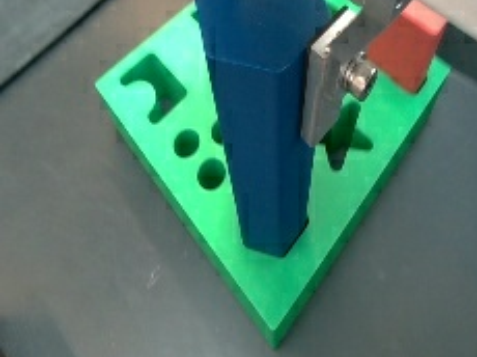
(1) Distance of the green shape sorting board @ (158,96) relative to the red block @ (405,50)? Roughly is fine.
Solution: 24 centimetres
